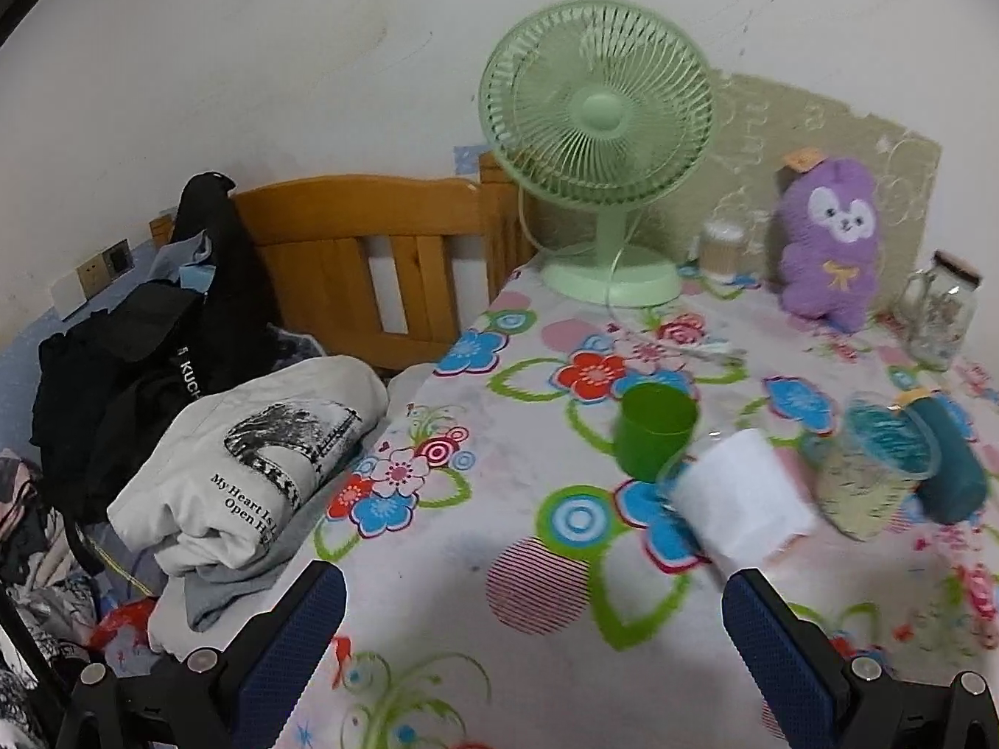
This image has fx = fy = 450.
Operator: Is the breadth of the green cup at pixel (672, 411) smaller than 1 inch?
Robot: No
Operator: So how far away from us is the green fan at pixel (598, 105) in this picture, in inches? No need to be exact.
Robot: About 12 inches
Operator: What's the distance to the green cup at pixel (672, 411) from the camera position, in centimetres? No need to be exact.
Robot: About 30 centimetres
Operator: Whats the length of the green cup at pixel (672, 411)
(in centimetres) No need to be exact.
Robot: About 7 centimetres
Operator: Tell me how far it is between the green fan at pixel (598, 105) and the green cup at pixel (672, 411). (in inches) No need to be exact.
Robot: About 10 inches
